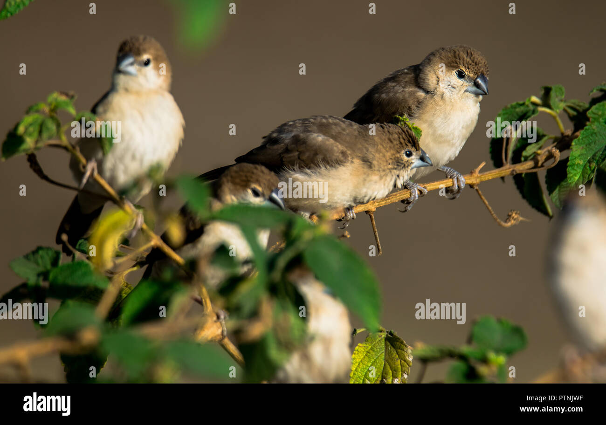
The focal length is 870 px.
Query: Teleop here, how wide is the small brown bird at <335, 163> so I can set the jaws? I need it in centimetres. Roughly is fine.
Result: I'd estimate 4 cm.
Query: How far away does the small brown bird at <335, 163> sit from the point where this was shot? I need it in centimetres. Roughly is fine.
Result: I'd estimate 35 cm.
